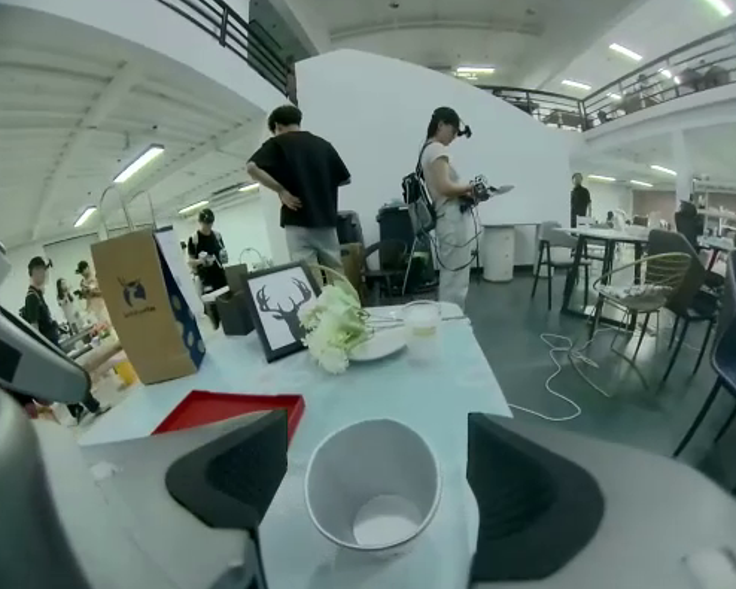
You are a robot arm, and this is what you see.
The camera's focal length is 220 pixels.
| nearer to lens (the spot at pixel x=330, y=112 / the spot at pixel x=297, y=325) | The spot at pixel x=297, y=325 |
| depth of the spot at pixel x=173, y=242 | 0.35 meters |
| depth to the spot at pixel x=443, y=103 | 2.40 meters |
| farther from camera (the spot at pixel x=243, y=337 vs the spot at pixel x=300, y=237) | The spot at pixel x=300, y=237 |
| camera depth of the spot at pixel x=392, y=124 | 2.58 meters |
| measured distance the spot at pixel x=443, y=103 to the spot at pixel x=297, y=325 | 3.45 meters |
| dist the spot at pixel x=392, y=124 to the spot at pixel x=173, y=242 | 3.17 meters |
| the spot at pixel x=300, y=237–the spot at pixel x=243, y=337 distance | 1.06 meters |
